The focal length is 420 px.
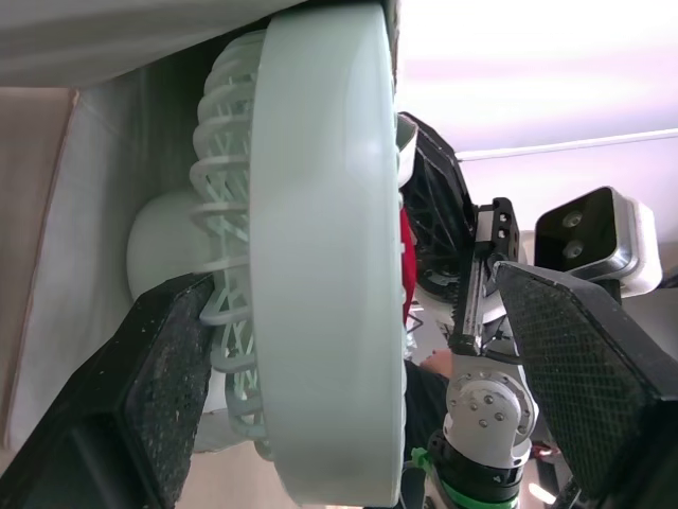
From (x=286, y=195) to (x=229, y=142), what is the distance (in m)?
0.023

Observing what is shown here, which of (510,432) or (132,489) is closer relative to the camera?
(132,489)

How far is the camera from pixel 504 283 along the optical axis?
0.101m

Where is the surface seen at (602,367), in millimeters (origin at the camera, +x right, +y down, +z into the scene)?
(41, 17, 63)

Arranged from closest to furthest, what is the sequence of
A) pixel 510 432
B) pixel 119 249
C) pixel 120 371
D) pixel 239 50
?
pixel 120 371 → pixel 239 50 → pixel 119 249 → pixel 510 432

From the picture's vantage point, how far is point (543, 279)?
0.082 metres

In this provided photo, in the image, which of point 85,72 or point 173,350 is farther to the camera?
point 85,72

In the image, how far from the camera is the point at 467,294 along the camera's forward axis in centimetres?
17.9

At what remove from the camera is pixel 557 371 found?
0.249 feet

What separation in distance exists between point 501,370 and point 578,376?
0.633ft

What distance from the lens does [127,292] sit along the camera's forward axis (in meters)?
0.111

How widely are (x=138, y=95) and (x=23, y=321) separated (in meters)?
0.071

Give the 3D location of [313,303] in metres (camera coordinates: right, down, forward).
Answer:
(-0.004, 0.008, 0.064)

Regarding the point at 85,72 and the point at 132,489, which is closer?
the point at 132,489

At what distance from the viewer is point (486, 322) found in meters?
0.203

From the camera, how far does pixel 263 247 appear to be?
0.216 ft

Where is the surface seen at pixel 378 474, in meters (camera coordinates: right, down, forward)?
(0.007, 0.039, 0.074)

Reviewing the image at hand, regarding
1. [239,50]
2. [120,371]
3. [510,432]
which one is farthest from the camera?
[510,432]

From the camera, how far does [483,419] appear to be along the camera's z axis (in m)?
0.255

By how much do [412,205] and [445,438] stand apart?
186 millimetres

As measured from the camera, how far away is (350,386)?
65mm

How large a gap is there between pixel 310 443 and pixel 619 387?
0.048 metres

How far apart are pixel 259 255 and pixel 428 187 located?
115mm
